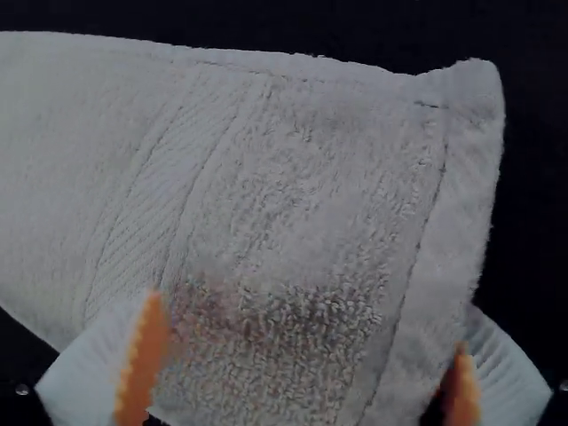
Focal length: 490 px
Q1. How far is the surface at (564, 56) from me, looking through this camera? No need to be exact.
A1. About 14cm.

